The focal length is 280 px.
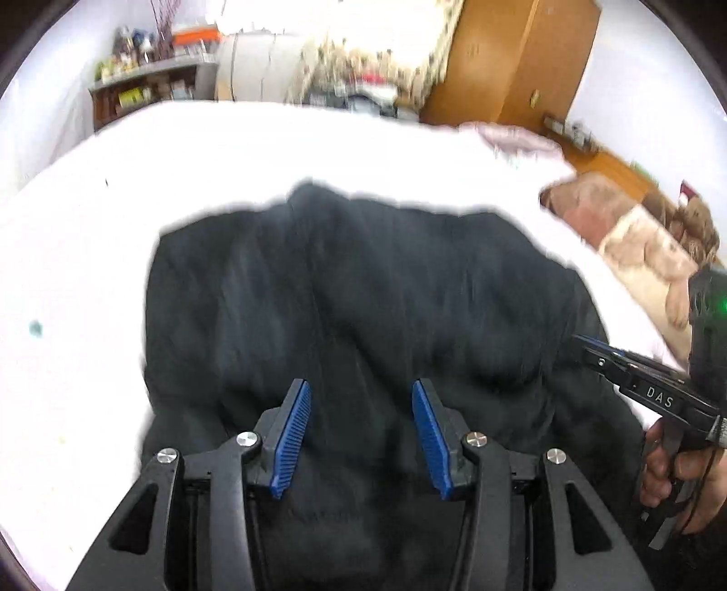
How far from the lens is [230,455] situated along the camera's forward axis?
0.07 m

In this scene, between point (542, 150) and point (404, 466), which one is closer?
point (404, 466)

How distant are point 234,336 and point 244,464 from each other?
9.3cm

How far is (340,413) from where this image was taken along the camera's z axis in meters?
0.14

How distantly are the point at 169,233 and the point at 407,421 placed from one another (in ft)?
0.73

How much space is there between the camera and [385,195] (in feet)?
1.39

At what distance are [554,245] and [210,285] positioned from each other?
641 millimetres

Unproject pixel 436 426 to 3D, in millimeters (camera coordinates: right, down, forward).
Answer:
(26, 37, 84)

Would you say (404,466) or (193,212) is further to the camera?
(193,212)

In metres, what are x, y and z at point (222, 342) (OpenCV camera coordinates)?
(-0.075, 0.016, 0.143)

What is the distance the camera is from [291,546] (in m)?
0.09

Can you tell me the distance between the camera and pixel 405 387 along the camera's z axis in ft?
0.49

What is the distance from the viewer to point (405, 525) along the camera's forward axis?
4.40 inches

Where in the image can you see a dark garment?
[364,282]

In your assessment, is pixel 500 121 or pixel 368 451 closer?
pixel 368 451

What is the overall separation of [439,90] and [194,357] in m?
2.01

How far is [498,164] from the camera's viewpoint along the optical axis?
0.88 m

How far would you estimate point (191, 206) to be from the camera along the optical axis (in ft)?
0.94
